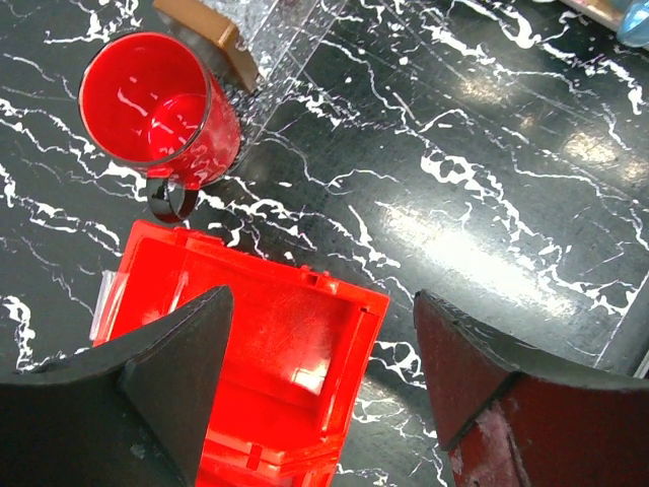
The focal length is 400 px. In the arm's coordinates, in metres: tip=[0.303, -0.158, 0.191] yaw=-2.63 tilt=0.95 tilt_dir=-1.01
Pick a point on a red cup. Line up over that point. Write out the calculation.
Red cup: pixel (157, 101)
Where the gripper would land: (332, 290)
Offset right in the image ≈ -0.143 m
Offset up in the image ≈ 0.146 m
Image right, in the arm's axes = (cos(yaw), sin(yaw)) = (cos(-2.63), sin(-2.63)) = (-0.872, -0.490)
Image up, in the arm's axes = (-sin(yaw), cos(yaw)) = (0.490, -0.872)
Move = offset right · image right + offset up · image up = -0.143 · (-0.872, -0.490) + 0.146 · (0.490, -0.872) = (0.196, -0.057) m
Target = tip + move = (0.303, -0.158) + (0.196, -0.057) = (0.499, -0.215) m
Length of the move = √(0.196² + (-0.057)²) = 0.204 m
Lined up before the move (within 0.02 m)? 0.204 ≥ 0.02, so no
